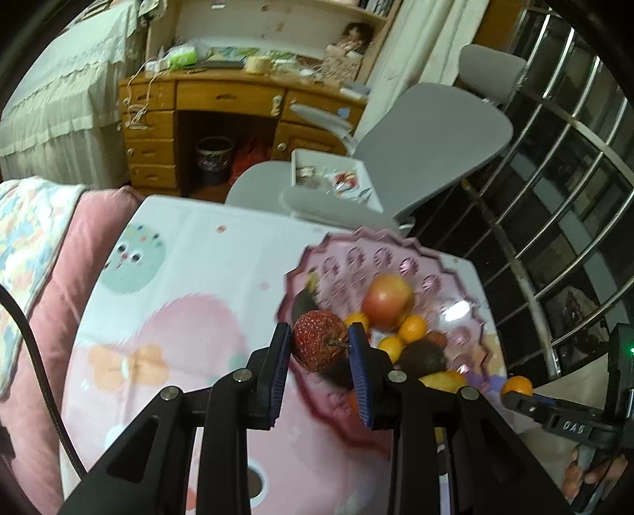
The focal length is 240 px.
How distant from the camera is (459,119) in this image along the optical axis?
1.391 ft

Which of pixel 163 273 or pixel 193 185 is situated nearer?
pixel 163 273

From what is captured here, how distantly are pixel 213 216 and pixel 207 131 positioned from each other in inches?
50.24

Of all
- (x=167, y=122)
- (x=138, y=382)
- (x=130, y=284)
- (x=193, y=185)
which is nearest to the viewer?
(x=138, y=382)

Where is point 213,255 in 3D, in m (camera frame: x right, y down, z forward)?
(-0.137, -0.017, 0.308)

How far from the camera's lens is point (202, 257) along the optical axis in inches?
11.84

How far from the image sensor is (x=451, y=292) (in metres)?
0.31

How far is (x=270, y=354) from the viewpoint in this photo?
93 millimetres

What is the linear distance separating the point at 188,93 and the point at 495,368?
133.0cm

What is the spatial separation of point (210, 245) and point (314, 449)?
11.23 inches

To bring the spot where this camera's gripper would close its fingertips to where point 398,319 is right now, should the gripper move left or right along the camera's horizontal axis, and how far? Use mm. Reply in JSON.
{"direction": "right", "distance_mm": 98}

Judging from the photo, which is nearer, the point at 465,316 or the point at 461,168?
the point at 465,316

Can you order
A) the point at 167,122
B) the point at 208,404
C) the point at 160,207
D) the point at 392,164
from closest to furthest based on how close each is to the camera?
the point at 208,404
the point at 160,207
the point at 392,164
the point at 167,122

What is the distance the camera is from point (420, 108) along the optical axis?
0.55 metres

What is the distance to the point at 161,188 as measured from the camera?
1.12m

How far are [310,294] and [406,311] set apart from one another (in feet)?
0.43

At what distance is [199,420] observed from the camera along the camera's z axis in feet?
0.21

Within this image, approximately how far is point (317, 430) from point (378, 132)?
805mm

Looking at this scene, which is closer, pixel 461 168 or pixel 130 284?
pixel 130 284

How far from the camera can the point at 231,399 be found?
0.07m

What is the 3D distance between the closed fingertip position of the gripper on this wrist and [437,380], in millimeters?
131

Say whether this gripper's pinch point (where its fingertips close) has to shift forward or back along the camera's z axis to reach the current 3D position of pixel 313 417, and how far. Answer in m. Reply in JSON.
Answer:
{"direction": "forward", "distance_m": 0.034}

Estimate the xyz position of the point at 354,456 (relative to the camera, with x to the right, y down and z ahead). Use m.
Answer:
(0.042, 0.203, 0.204)

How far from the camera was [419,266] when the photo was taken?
1.078ft

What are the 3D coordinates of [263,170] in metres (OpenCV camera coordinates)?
(-0.181, -0.341, 0.785)

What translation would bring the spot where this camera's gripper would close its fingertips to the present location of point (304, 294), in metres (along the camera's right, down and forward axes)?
(-0.010, -0.010, 0.094)

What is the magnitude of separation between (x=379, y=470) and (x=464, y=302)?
0.25m
